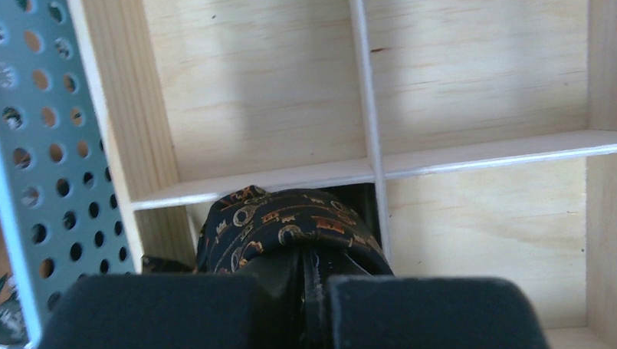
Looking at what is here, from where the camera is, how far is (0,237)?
0.127 metres

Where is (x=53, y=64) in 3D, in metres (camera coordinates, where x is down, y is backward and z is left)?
(-0.045, -0.134, 0.105)

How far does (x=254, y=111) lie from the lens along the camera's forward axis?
17.6cm

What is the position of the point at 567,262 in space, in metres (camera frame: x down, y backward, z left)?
(0.047, -0.175, -0.138)

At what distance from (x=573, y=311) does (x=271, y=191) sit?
178 millimetres

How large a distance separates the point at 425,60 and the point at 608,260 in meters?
0.131

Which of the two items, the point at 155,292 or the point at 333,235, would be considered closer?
the point at 155,292

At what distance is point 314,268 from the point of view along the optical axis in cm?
8.2

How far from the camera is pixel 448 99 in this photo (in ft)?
0.545

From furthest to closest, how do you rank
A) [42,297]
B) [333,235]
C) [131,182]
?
[131,182] > [42,297] > [333,235]

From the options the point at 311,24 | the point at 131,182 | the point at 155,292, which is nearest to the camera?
the point at 155,292

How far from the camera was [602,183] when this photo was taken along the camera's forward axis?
0.513 feet

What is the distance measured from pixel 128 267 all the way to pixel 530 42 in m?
0.235

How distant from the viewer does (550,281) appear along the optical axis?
177 millimetres

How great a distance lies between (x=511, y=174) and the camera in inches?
6.68

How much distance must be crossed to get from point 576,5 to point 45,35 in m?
0.231

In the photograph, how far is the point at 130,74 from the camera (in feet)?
0.505

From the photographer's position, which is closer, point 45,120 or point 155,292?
point 155,292

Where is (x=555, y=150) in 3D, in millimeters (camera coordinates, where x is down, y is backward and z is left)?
(-9, -127, -95)

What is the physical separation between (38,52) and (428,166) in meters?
0.160

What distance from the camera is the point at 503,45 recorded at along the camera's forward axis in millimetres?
159

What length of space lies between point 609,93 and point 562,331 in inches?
4.98

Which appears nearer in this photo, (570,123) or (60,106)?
(60,106)
